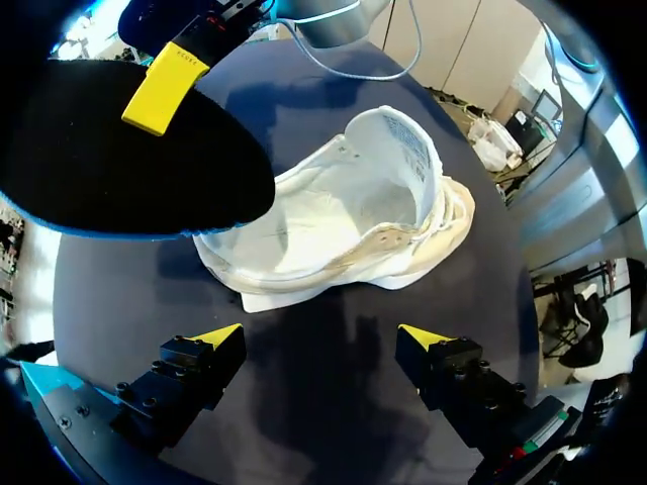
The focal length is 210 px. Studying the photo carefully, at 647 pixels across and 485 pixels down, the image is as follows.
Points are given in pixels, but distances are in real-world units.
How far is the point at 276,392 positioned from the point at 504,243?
0.382 meters

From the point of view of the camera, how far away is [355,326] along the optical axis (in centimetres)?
20.5

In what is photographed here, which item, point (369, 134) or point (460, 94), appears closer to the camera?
point (369, 134)

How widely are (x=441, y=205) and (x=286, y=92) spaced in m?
0.373

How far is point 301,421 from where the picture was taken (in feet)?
0.540

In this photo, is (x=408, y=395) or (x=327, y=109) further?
(x=327, y=109)

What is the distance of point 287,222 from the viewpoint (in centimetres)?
19.4

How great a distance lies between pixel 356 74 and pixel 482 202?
414mm

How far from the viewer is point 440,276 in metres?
0.228

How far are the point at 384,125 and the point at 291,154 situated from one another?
20.4cm

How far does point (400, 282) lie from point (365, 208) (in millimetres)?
84

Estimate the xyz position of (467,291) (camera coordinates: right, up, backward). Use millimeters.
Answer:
(185, -56, -222)

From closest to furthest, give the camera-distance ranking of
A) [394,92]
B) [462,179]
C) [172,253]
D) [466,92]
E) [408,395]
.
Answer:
[408,395]
[172,253]
[462,179]
[394,92]
[466,92]

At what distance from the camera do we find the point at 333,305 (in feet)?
0.694

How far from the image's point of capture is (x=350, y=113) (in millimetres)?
323

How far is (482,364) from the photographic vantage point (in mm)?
55

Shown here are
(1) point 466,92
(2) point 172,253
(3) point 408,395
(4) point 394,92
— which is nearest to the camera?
(3) point 408,395

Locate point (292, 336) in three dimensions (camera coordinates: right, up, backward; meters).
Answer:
(-0.029, -0.089, -0.198)

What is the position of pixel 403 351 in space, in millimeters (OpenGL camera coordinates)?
(43, -54, -96)

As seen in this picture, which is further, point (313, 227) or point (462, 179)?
point (462, 179)

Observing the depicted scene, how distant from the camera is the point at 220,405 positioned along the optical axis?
0.535 ft

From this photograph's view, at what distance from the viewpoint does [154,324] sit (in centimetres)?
18.6

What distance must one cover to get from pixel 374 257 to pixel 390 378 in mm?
144
